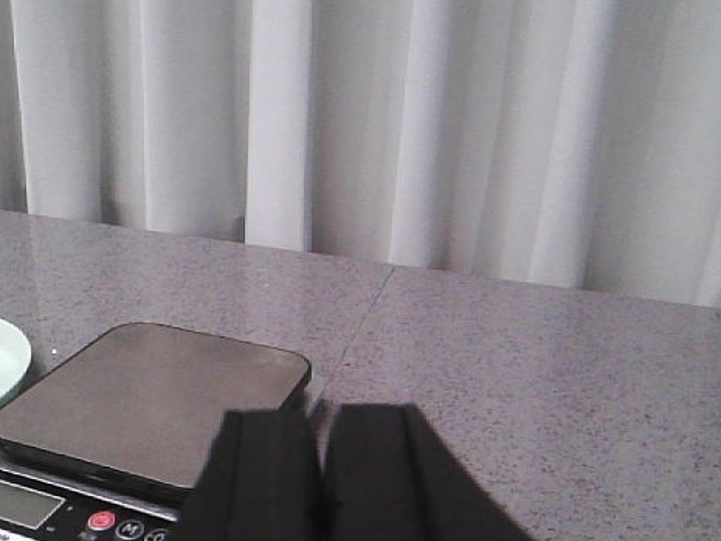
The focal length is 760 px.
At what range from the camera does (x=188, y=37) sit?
0.72 meters

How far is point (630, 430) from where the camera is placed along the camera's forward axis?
0.49 m

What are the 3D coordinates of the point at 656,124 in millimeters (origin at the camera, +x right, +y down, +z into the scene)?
(250, -124, 672)

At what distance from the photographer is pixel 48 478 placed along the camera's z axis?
0.36 m

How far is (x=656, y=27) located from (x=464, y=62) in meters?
0.15

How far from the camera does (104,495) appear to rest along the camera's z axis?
0.35m

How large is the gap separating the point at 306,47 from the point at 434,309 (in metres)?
0.26

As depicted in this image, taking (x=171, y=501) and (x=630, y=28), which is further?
(x=630, y=28)

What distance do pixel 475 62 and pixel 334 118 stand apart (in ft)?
0.45

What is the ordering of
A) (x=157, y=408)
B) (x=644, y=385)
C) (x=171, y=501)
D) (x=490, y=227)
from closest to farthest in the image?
(x=171, y=501), (x=157, y=408), (x=644, y=385), (x=490, y=227)

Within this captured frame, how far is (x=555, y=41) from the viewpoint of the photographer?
655 millimetres

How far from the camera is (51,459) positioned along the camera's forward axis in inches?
14.15

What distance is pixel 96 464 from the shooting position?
0.35 meters

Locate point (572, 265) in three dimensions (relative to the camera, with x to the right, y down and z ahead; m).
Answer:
(0.190, -0.004, 0.704)

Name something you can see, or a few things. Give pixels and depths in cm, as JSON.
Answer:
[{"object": "scale", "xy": [131, 423], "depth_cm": 38.5}]

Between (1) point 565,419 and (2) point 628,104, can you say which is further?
(2) point 628,104

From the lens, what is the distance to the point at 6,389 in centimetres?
43.4

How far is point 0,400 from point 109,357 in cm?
6.3
